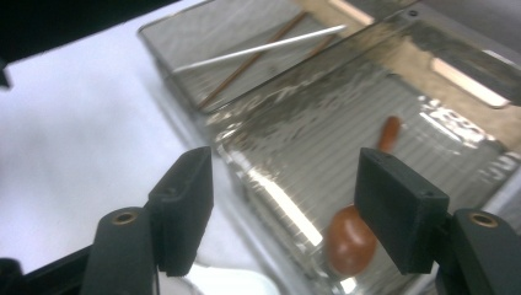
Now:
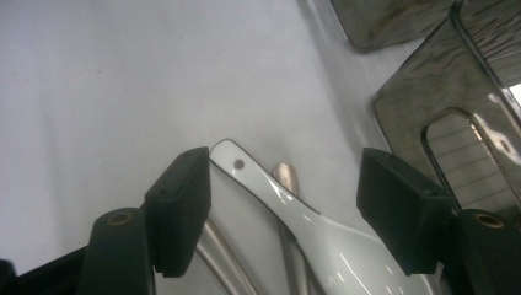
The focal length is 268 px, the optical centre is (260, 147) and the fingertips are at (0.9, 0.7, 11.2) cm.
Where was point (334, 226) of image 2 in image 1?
[219, 272]
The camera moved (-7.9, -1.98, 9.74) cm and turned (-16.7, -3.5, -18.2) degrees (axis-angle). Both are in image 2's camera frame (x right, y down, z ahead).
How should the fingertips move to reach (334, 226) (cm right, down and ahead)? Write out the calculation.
In image 1: (219, 272)
Lens distortion: small
Corrected for the turn = (219, 272) rotated by (16.7, 3.5, 18.2) degrees = (216, 172)
Disparity in x = 216 − 334 = -118 px
Pixels from centre = 216 − 260 = -44 px
Depth = (focal length × move right − pixels from centre × move ahead) ÷ disparity = (268 × (-7.9) − (-44) × 9.74) ÷ (-118) = (-2117.2 − (-428.56)) ÷ (-118) = -1688.64 ÷ (-118) = 14.3 cm
Right of the camera = (x − centre x) × depth ÷ focal length = (334 − 260) × 14.3 ÷ 268 = 3.9 cm
Down from the camera = (y − centre y) × depth ÷ focal length = (226 − 147) × 14.3 ÷ 268 = 4.2 cm
Offset = (right, down, depth) − fingertips = (3.9, 4.2, 14.3) − (0.9, 0.7, 11.2) = (3.0, 3.5, 3.1) cm
Between the fingers? no
